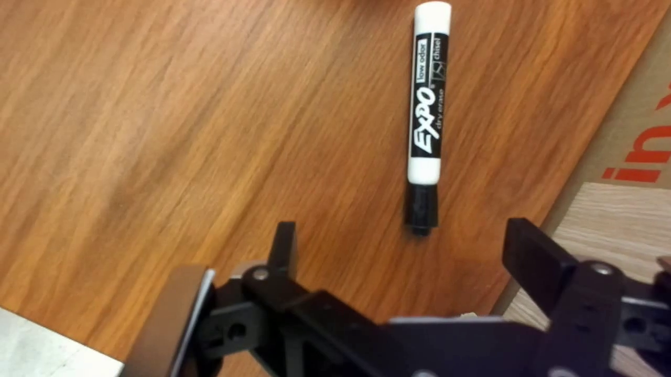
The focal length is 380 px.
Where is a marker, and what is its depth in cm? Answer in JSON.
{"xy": [427, 104], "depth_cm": 19.7}
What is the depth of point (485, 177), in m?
0.217
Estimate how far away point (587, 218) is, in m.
0.210
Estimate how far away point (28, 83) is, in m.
0.190
